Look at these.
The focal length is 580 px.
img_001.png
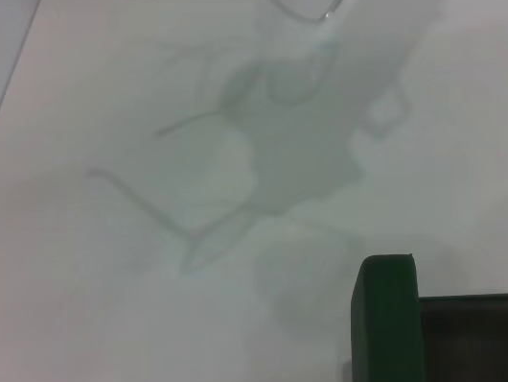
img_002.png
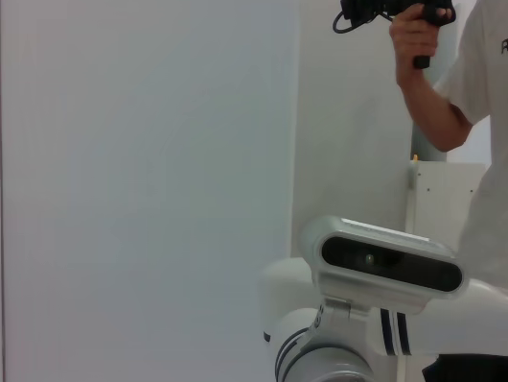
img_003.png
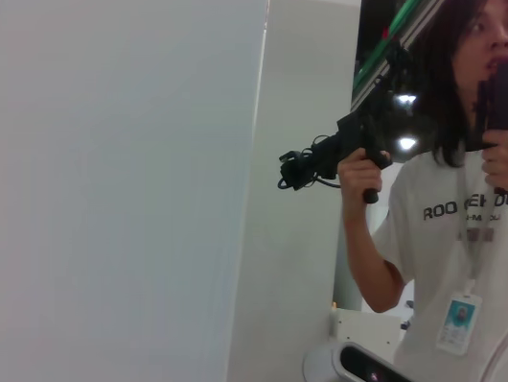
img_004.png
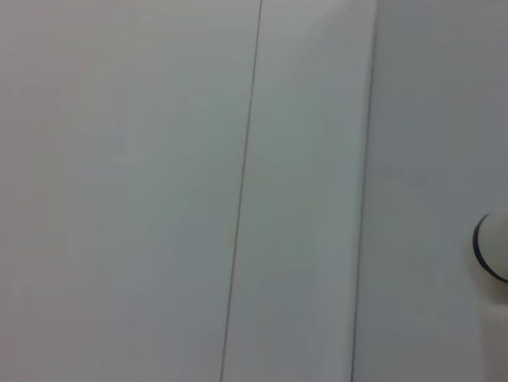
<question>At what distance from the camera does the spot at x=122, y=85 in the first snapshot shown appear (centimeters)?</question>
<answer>48.0 centimetres</answer>
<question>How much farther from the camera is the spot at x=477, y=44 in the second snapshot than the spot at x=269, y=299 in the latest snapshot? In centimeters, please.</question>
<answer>20.0 centimetres</answer>
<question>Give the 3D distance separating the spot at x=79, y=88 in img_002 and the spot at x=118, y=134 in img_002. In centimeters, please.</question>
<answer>7.6 centimetres</answer>
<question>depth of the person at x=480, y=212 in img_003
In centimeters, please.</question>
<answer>92.3 centimetres</answer>
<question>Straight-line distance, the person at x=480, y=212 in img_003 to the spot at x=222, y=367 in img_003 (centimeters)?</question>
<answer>47.6 centimetres</answer>
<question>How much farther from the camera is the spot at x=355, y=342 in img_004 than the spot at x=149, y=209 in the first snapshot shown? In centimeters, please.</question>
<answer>60.4 centimetres</answer>
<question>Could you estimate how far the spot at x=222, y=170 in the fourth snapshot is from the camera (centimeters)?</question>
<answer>72.7 centimetres</answer>
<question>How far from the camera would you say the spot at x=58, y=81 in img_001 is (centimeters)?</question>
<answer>52.1 centimetres</answer>
